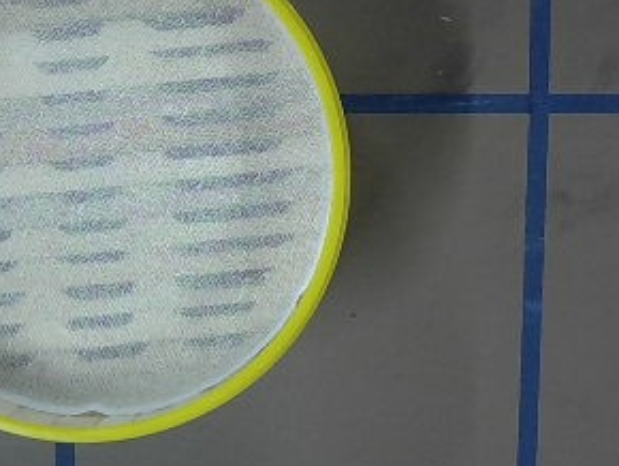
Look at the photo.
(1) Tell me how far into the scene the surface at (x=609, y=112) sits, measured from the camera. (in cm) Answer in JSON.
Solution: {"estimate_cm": 49.0}
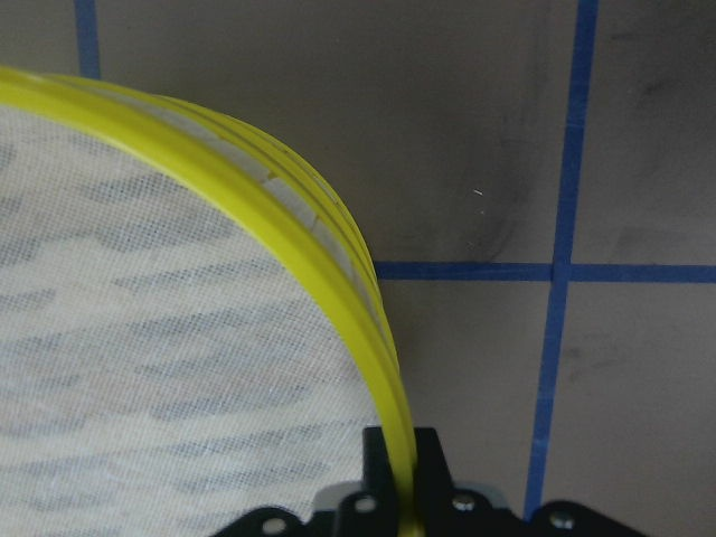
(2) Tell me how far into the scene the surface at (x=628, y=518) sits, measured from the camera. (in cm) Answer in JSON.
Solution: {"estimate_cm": 34.0}
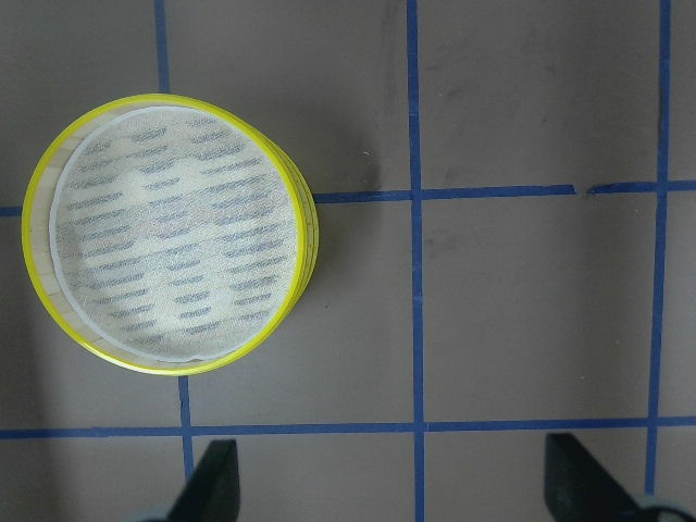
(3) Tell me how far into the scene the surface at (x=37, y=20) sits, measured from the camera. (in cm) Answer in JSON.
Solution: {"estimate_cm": 48.5}
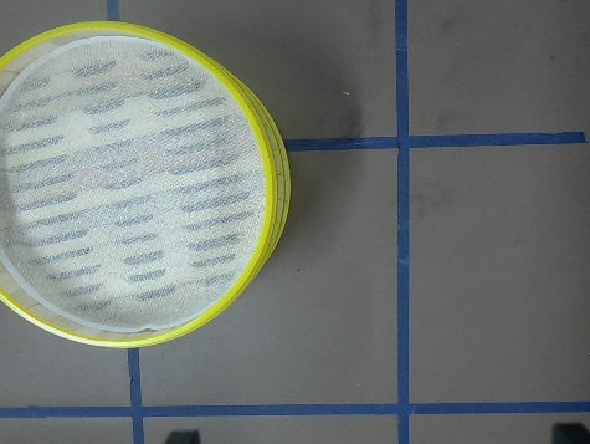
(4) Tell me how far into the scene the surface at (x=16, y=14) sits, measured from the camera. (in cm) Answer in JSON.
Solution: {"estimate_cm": 50.2}
